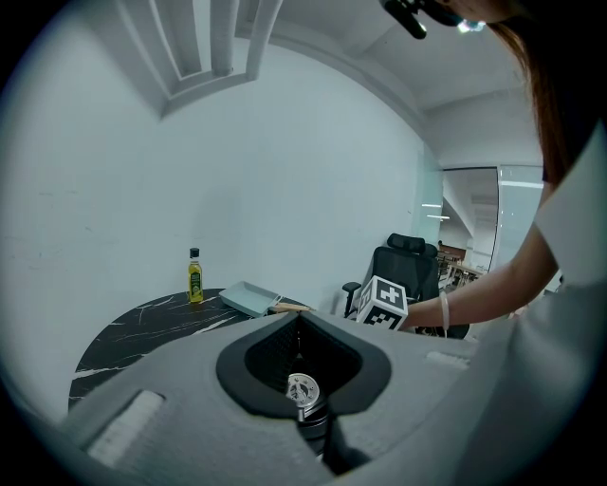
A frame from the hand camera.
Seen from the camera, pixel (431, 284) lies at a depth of 1.086 m.
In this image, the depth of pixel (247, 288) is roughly 0.635 m.
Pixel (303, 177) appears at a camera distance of 0.908 m.
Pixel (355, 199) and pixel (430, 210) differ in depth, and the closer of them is pixel (355, 199).
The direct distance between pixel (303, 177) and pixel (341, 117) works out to 0.673 m.
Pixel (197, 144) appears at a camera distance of 0.630 m.
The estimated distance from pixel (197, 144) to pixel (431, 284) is 2.165 m.
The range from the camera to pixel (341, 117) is 0.937 m.
